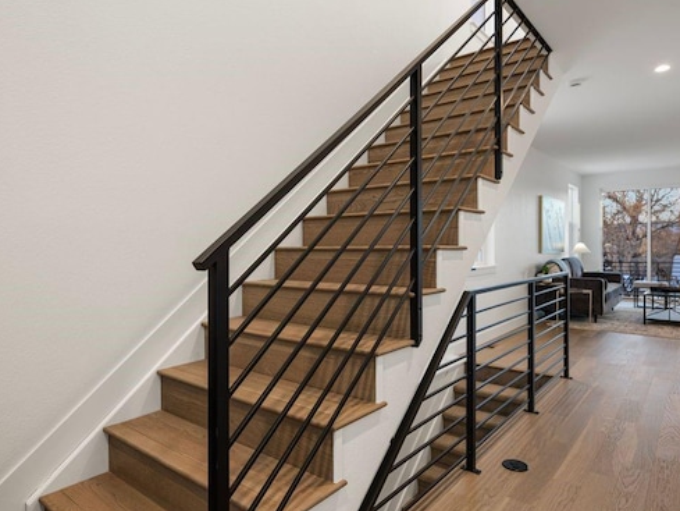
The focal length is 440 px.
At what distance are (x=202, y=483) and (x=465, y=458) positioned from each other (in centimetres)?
147

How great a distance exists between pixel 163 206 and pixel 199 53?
810 millimetres

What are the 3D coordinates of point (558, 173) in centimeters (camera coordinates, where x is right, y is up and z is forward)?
(426, 161, 866)

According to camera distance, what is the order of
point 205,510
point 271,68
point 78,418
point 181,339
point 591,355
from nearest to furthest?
1. point 205,510
2. point 78,418
3. point 181,339
4. point 271,68
5. point 591,355

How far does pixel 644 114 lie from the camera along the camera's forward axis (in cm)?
558

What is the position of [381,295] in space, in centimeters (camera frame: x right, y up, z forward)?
(17, -17, 183)

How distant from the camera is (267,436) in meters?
1.20

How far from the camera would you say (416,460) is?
3.25m

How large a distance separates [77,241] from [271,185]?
1.11 metres

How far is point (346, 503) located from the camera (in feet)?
4.94

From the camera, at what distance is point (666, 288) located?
7075mm

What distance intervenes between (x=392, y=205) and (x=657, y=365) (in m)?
3.74

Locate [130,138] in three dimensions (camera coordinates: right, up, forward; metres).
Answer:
(-0.95, 0.53, 1.92)

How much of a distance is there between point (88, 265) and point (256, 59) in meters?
1.45

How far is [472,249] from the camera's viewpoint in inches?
88.4

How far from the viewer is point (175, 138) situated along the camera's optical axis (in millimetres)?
2096

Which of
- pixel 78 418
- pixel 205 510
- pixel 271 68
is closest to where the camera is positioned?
pixel 205 510

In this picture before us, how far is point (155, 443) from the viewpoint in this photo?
170 cm

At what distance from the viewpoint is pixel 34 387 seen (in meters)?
1.66

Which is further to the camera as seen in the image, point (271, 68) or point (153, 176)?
point (271, 68)

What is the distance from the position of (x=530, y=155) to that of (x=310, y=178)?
18.5 feet

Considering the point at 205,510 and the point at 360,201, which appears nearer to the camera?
the point at 205,510

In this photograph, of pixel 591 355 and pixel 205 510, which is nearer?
pixel 205 510
